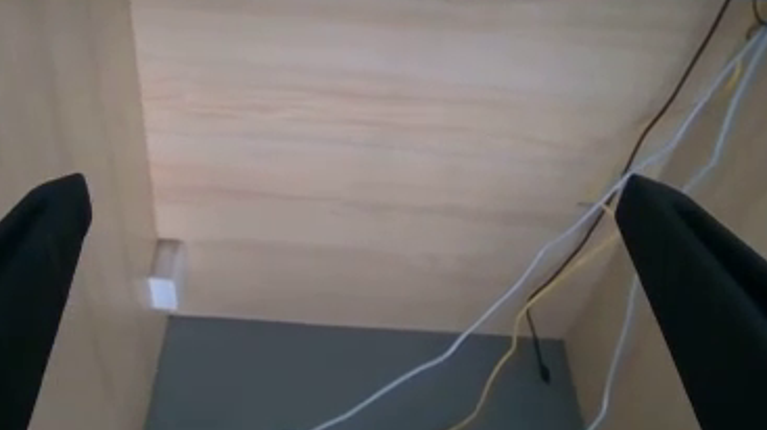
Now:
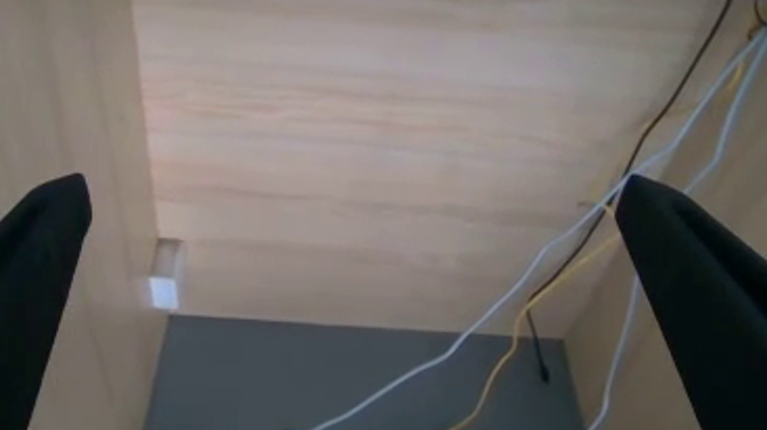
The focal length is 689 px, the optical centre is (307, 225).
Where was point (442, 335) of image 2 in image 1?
[441, 335]
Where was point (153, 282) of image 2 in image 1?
[152, 283]
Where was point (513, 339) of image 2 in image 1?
[512, 339]
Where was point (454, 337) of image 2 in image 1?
[454, 337]
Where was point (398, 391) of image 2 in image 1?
[398, 391]
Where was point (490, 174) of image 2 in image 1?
[489, 174]
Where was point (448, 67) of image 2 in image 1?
[446, 68]
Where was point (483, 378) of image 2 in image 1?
[483, 378]
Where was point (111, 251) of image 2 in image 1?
[111, 252]
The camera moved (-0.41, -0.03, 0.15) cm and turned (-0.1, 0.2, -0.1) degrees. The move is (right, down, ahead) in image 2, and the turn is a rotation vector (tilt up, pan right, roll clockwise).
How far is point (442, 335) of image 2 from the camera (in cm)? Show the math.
Same point in image 1: (441, 335)
Lens distortion: small
Corrected for the turn = (441, 335) rotated by (0.1, -0.2, 0.1) degrees = (438, 334)
Disparity in x = 438 - 442 = -4 px, too small to triangulate
Estimated depth ≈ 125.0 cm
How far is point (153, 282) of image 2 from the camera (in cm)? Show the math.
Same point in image 1: (152, 283)
Lens distortion: small
Corrected for the turn = (152, 283) rotated by (0.1, -0.2, 0.1) degrees = (149, 282)
Disparity in x = 149 - 153 = -4 px, too small to triangulate
Estimated depth ≈ 106.9 cm
